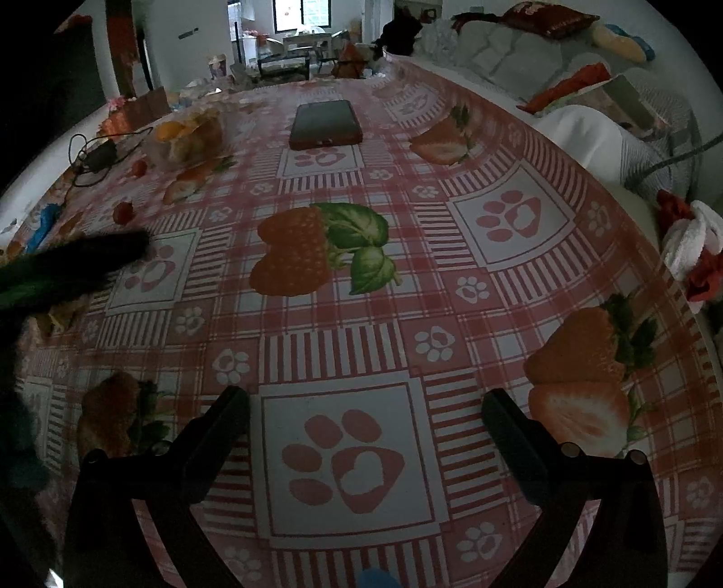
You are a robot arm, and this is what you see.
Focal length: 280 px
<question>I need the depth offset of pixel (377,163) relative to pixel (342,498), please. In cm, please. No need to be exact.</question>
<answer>13 cm</answer>
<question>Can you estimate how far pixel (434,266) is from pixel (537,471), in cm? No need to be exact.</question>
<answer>12 cm</answer>
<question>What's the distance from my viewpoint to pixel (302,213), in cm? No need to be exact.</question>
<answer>18 cm</answer>
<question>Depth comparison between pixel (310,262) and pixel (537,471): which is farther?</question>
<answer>Pixel (310,262)</answer>
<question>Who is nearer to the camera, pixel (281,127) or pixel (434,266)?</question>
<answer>Pixel (434,266)</answer>
